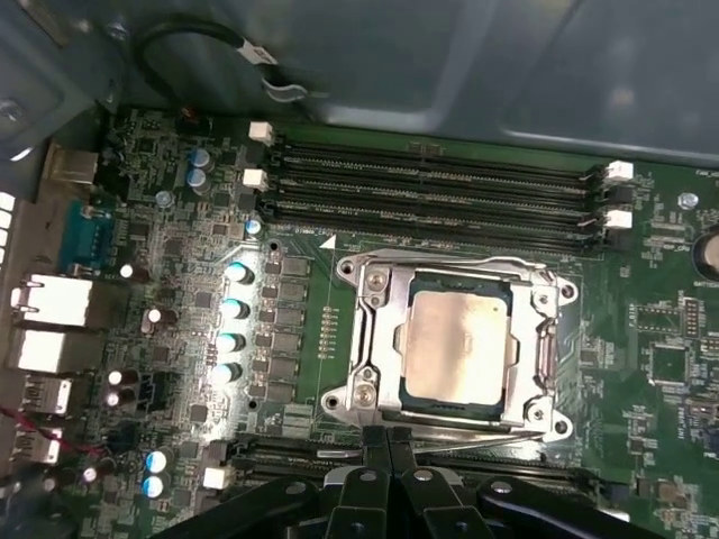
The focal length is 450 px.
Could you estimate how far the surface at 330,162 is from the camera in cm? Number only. 19.5
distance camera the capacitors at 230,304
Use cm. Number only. 17.9
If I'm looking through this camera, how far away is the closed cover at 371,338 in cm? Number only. 18.1
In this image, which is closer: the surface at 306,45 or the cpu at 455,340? surface at 306,45
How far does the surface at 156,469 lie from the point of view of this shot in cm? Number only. 16.9
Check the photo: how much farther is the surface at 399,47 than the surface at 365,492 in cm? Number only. 4.5
